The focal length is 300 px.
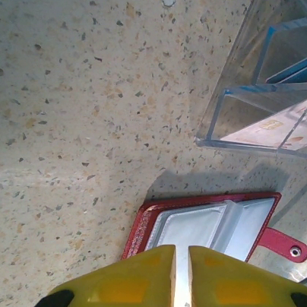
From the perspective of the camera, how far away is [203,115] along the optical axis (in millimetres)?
157

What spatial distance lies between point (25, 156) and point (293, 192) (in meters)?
0.260

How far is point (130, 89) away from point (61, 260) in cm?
8.8

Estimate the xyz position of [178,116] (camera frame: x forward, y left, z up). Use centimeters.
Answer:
(14.7, -1.3, 1.8)

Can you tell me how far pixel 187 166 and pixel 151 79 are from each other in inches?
2.37

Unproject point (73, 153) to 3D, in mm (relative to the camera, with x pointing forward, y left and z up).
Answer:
(123, 32, 0)

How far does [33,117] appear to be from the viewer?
10.7 centimetres

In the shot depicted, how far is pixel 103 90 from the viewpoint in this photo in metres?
0.117

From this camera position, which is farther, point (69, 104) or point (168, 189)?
point (168, 189)

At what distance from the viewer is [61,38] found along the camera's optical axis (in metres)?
0.100

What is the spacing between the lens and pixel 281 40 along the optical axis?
0.139 metres

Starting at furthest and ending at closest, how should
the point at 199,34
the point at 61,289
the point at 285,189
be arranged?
the point at 285,189 > the point at 199,34 > the point at 61,289

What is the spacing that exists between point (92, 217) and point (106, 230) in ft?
0.046

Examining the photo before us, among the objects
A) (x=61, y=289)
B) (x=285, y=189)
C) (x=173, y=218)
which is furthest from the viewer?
(x=285, y=189)

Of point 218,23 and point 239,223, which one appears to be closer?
point 218,23

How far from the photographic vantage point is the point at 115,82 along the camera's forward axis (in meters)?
0.119

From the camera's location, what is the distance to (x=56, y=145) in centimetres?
11.7

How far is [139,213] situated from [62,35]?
92 mm

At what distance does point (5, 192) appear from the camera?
114mm

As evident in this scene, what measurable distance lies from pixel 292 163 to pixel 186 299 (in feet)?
0.479

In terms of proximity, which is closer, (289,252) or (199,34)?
(199,34)

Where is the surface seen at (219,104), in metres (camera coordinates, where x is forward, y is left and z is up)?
(0.161, -0.037, 0.027)

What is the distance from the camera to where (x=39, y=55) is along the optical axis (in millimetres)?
99
